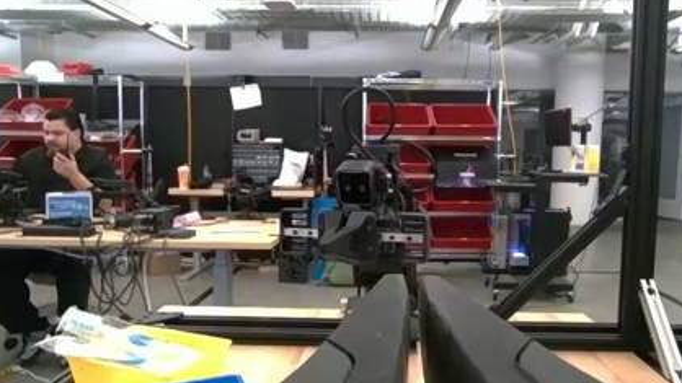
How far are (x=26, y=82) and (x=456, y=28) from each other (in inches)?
143.38

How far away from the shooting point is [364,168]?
2.008ft

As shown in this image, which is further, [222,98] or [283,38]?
[283,38]

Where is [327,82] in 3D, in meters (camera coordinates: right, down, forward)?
(-0.123, -1.003, 4.934)

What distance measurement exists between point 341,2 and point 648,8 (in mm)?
4166

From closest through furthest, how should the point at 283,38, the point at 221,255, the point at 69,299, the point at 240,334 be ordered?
1. the point at 240,334
2. the point at 221,255
3. the point at 69,299
4. the point at 283,38

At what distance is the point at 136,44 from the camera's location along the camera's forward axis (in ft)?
16.60

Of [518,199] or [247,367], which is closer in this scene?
[247,367]

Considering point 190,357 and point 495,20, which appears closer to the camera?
point 190,357

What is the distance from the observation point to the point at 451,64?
490.2 cm

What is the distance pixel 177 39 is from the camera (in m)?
4.95

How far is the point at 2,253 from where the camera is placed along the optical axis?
2.75m

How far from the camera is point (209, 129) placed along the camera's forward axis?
14.824ft

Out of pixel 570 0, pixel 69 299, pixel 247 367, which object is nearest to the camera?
pixel 247 367

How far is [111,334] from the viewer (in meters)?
0.59

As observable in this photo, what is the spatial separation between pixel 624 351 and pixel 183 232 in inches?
71.74

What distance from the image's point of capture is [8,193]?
2337 mm

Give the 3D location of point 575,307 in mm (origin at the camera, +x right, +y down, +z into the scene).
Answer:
(1665, 824, 3644)

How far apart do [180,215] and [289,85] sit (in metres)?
2.30

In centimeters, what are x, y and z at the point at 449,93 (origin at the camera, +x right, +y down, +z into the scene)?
(93.3, -83.6, 452.9)

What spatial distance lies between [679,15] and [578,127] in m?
1.81

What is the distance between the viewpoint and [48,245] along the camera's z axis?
2.07 m

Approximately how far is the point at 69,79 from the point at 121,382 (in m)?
4.44
